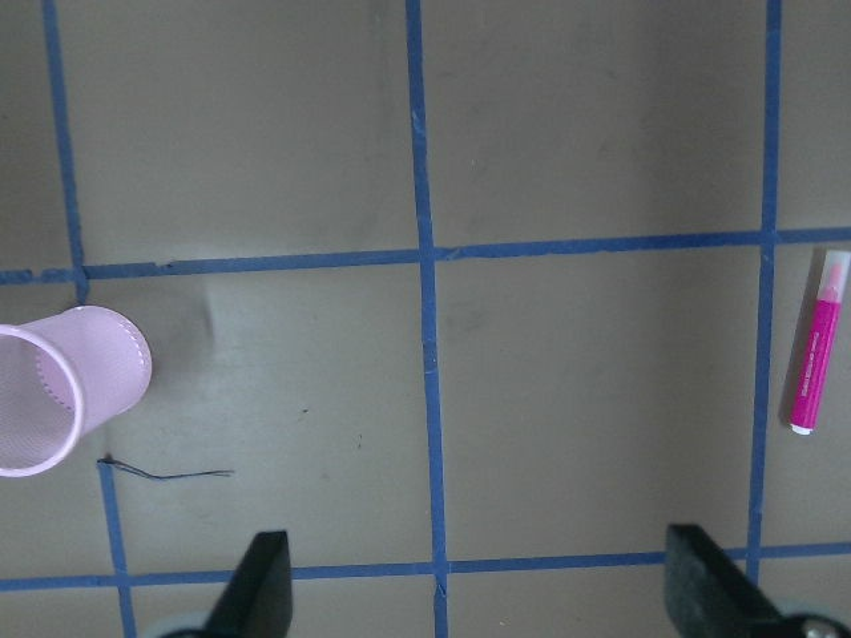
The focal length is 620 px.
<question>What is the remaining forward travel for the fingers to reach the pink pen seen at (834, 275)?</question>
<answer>0.277 m</answer>
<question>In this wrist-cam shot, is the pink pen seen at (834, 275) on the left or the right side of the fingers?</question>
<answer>right</answer>
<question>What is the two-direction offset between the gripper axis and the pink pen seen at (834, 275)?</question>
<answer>0.267 m right, then 0.061 m up</answer>
